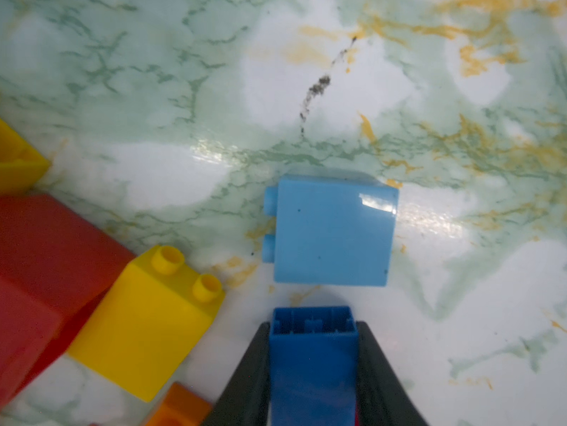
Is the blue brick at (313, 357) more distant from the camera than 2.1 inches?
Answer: yes
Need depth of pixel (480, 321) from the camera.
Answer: Somewhere near 9.8 centimetres.
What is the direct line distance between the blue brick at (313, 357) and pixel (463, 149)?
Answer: About 8.9 centimetres.
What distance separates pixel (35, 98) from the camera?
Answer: 8.5 centimetres or so.
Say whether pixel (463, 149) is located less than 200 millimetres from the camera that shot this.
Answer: yes
